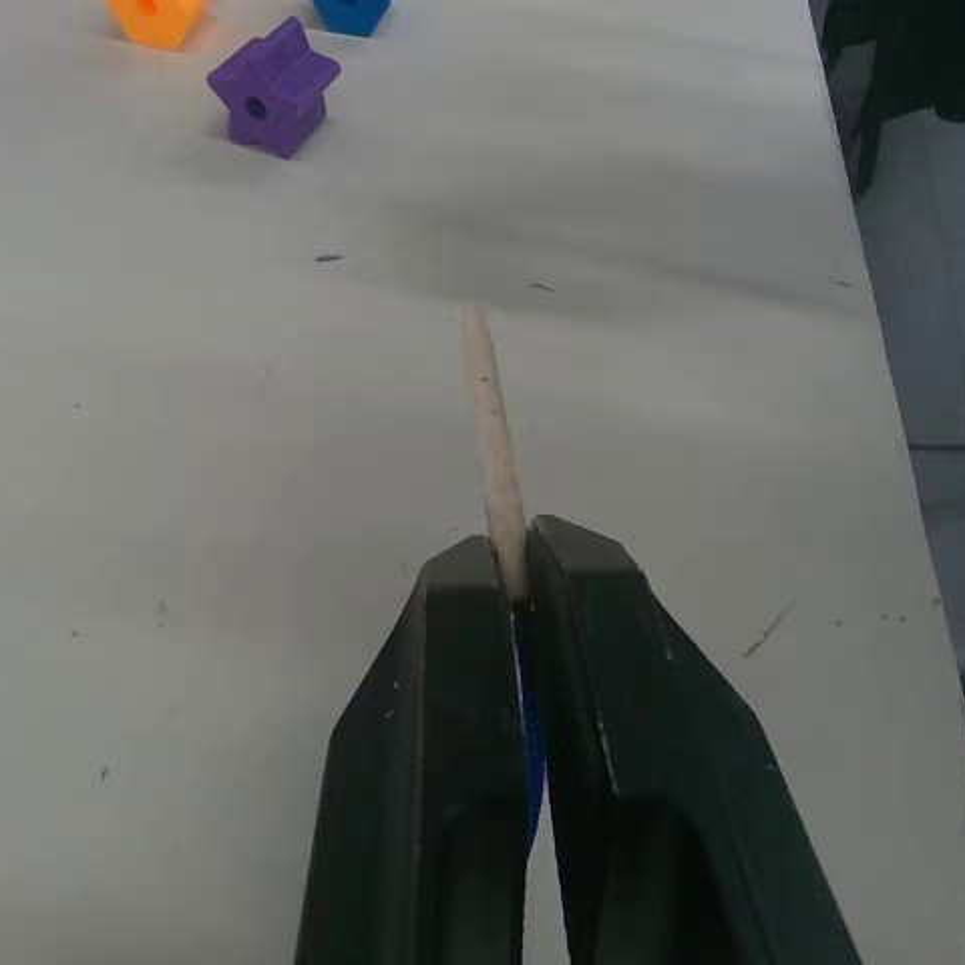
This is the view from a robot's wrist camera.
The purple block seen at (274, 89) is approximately 3.9cm in width.
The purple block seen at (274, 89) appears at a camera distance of 24.0cm.
